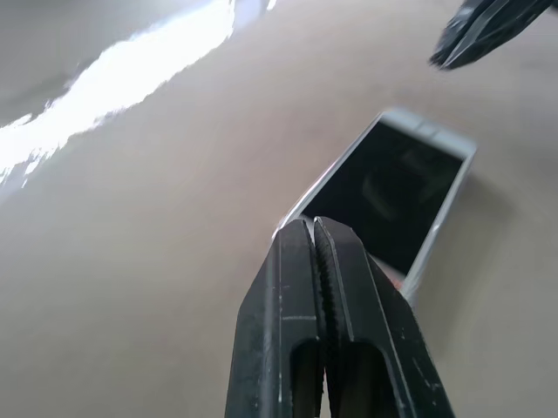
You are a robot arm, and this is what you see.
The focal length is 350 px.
Report the depth value at the spot at pixel [335, 47]. Measure in mm.
Answer: 250
How far is the spot at pixel [166, 126] from where the picture was taken in mm?
Answer: 175
Work out how far the spot at pixel [309, 279] is from the camera's viewpoint. Measure in mm.
Answer: 67
What depth does the camera see the spot at pixel [239, 97] at in mm?
Answer: 199
Need depth of the spot at pixel [241, 45] from the camera. Measure in mm.
Answer: 238
depth from camera for the spot at pixel [320, 171]
Measure in mm.
Answer: 171
